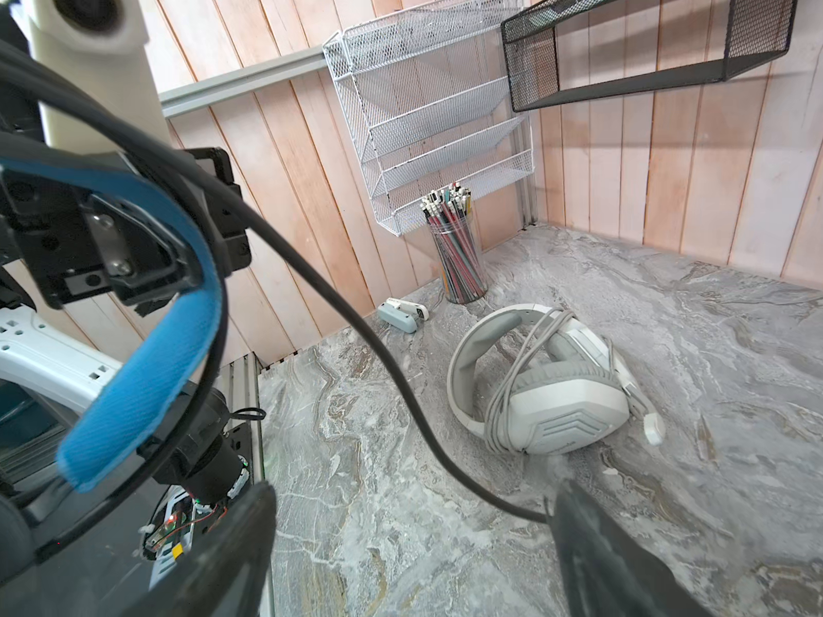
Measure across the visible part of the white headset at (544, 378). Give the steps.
Real size ≈ 19.5 cm
Opposite edges: (446, 388), (629, 370)
Size in pixels = √((629 − 446)² + (388 − 370)²) = 184 px
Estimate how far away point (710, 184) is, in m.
0.528
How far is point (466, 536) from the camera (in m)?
0.323
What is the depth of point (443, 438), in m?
0.418
